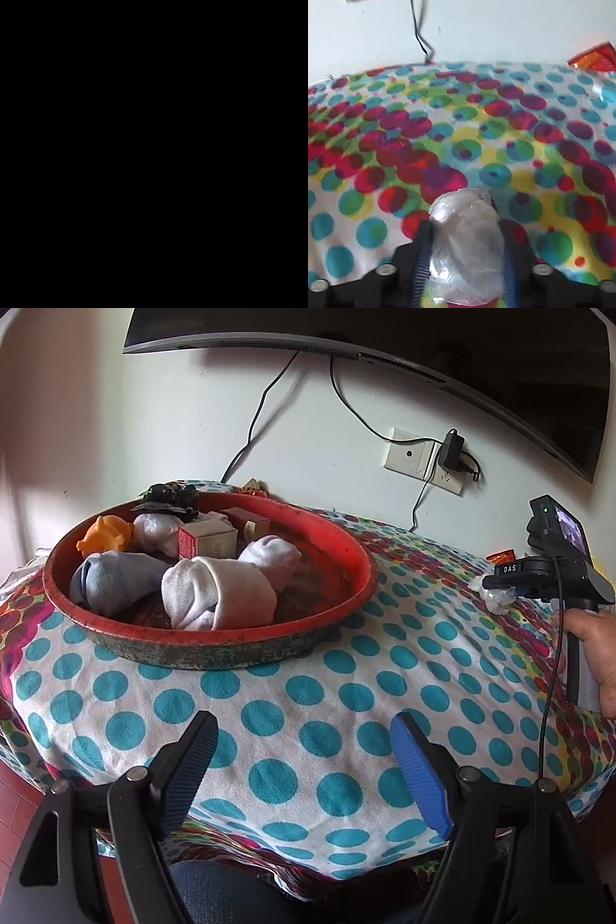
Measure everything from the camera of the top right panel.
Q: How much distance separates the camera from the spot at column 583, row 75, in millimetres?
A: 272 millimetres.
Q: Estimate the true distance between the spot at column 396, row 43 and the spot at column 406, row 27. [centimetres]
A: 2.8 centimetres.
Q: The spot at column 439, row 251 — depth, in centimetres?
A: 10.9 centimetres.
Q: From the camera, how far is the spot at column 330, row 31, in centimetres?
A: 25.5 centimetres.
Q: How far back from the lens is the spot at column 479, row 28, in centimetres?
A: 26.7 centimetres.
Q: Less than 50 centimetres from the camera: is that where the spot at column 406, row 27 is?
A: Yes.
